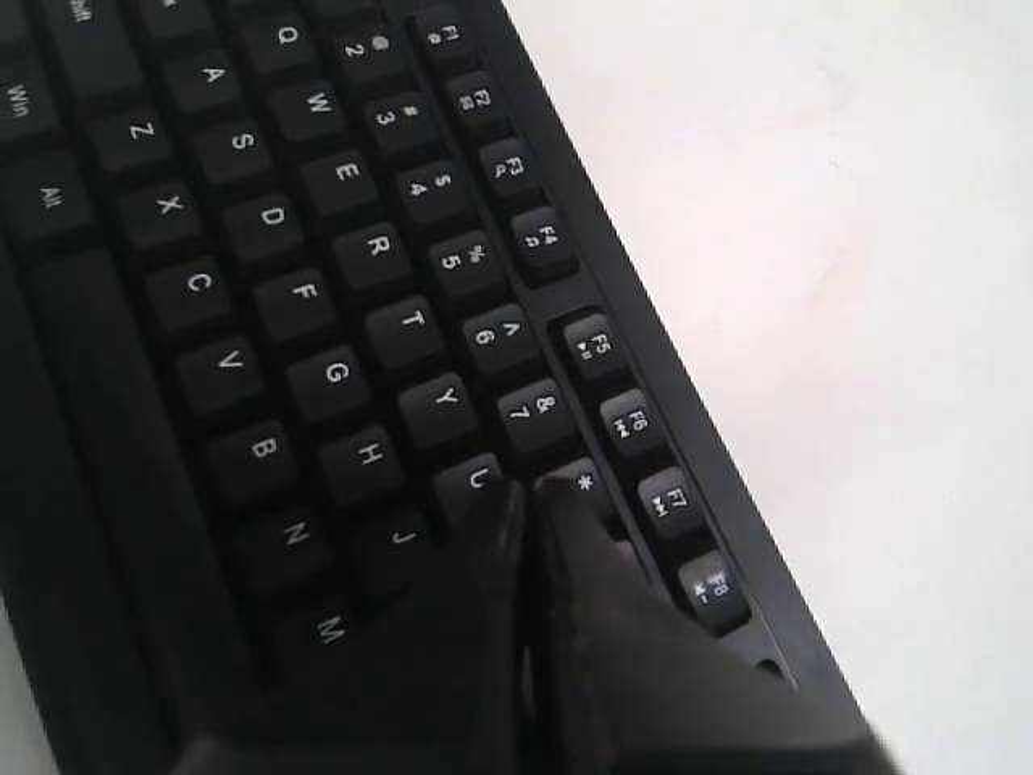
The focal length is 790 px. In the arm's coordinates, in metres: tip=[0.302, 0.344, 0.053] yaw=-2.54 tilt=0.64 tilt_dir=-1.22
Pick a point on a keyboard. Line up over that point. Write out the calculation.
Keyboard: pixel (320, 289)
Going straight down, the gripper lands at: (480, 575)
Gap right in the image ≈ -0.036 m
Gap up in the image ≈ 0.059 m
Image right, in the arm's axes = (cos(yaw), sin(yaw)) = (cos(-2.54), sin(-2.54)) = (-0.824, -0.566)
Image up, in the arm's axes = (-sin(yaw), cos(yaw)) = (0.566, -0.824)
Move = gap right · image right + gap up · image up = -0.036 · (-0.824, -0.566) + 0.059 · (0.566, -0.824) = (0.063, -0.028) m
Target = tip + move = (0.302, 0.344) + (0.063, -0.028) = (0.365, 0.316) m
Distance to move = √(0.063² + (-0.028)²) = 0.069 m
Lined up to begin with (within 0.02 m)? 0.069 ≥ 0.02, so no
